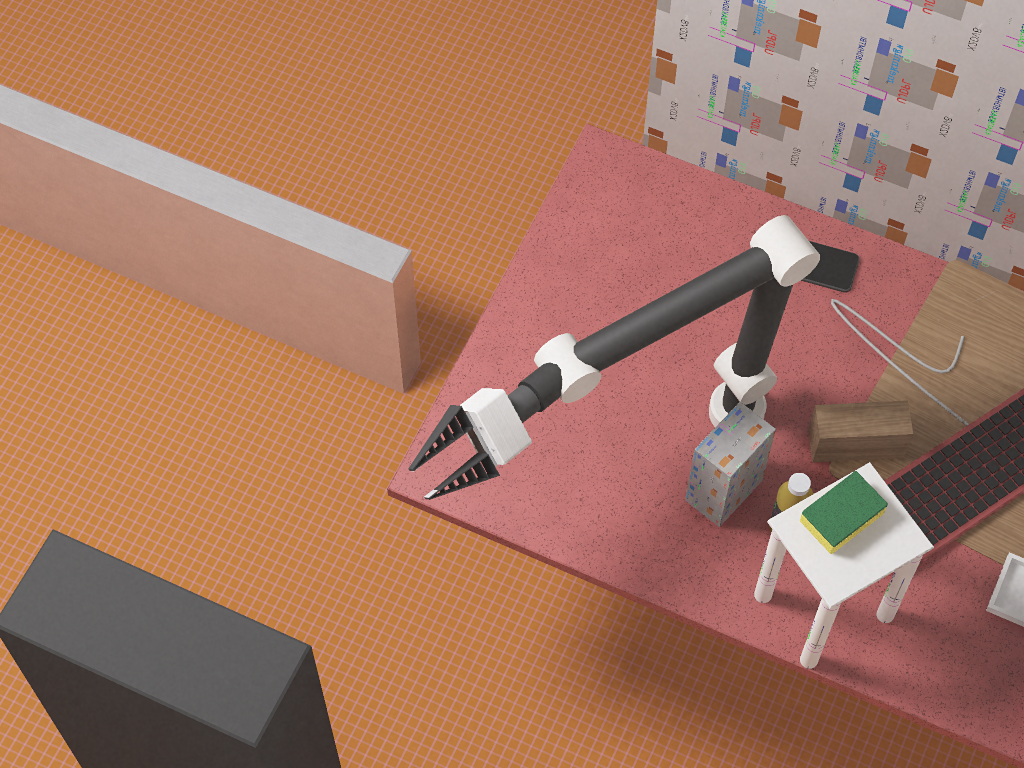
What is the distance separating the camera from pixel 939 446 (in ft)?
9.852

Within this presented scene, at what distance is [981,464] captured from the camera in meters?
2.986

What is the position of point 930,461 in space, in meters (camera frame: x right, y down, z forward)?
(0.619, 0.115, 2.988)

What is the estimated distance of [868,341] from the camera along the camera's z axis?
3096 mm

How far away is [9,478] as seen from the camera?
146.75 inches

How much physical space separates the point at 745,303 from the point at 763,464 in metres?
0.320

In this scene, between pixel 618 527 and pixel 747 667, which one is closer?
pixel 618 527

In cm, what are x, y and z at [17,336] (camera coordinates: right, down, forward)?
(-94.6, -9.1, 386.7)

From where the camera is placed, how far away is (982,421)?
118.99 inches

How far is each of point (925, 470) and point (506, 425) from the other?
2.348ft

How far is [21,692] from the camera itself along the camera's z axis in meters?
3.535

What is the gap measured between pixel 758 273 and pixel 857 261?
0.565 m

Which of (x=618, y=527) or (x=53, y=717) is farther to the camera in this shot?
(x=53, y=717)

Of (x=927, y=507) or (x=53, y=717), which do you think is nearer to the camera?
(x=927, y=507)

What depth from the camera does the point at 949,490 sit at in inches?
116.77

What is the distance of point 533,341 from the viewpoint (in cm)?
310.4

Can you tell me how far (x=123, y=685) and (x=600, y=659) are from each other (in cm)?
103.7

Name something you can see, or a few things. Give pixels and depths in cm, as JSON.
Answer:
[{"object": "box", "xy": [729, 464], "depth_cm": 281.5}]
